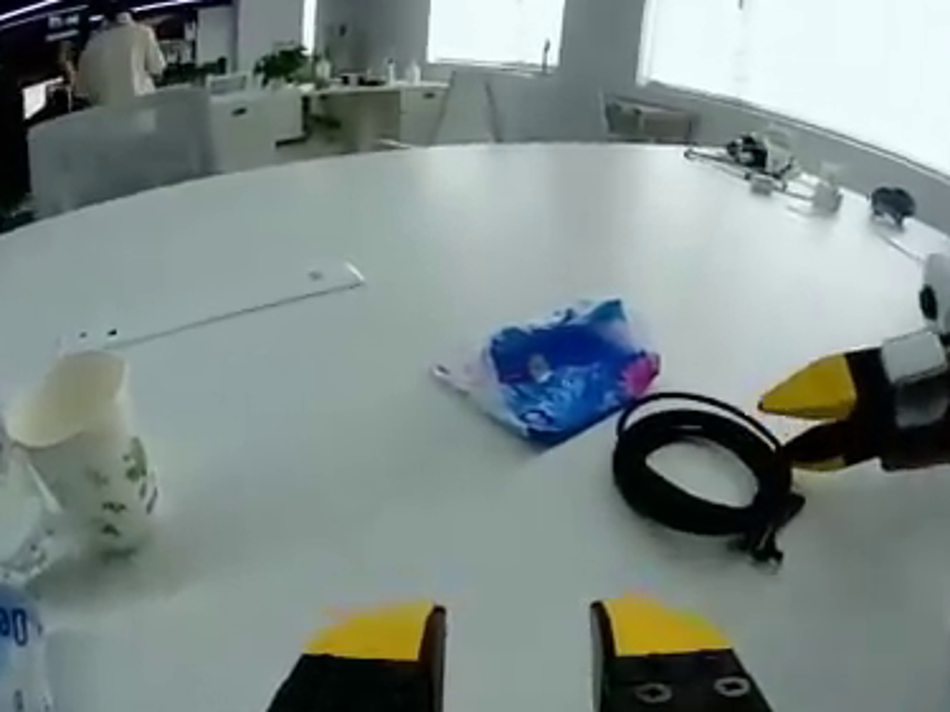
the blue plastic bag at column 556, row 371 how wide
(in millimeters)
76
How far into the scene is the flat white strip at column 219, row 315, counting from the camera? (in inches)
15.7
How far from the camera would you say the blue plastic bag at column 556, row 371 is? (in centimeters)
35.1
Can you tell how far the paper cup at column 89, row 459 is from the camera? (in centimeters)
16.5
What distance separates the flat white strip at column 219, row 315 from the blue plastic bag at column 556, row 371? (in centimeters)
28.4
